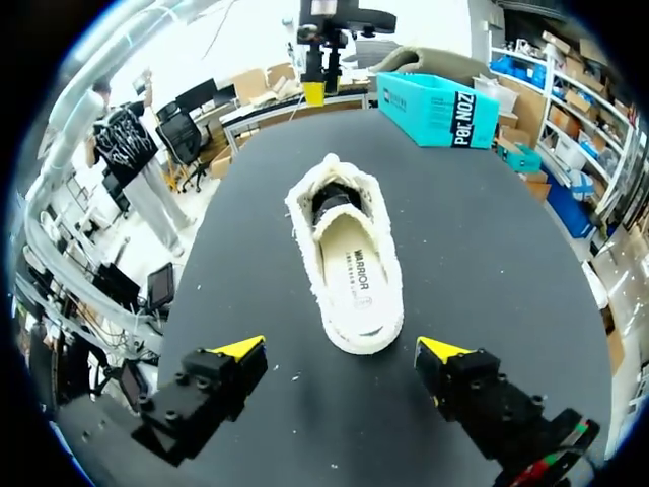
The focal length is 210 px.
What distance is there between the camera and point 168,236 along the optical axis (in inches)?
54.30

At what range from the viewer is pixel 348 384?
17.2 centimetres

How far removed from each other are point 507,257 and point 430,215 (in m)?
0.13

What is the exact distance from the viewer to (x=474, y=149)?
1.317 feet

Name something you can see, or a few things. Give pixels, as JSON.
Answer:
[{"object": "pale insole", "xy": [354, 272]}]

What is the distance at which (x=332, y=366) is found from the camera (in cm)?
18.3

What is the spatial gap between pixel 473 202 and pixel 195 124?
2596 mm

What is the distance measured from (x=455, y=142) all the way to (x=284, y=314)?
1.651 feet

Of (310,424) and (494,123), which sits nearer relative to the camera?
(310,424)

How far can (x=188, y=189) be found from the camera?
6.953 ft

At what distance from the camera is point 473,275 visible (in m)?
0.22

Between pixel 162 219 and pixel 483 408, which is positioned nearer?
pixel 483 408

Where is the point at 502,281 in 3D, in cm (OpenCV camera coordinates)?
(20.4, 2.8, 20.6)

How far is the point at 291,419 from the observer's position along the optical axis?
154 mm

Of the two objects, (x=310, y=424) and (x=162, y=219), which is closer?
(x=310, y=424)

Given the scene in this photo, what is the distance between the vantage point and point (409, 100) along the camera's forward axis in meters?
0.37

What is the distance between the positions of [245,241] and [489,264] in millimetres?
339

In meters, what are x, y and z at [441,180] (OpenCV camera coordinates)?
(0.184, -0.141, 0.329)
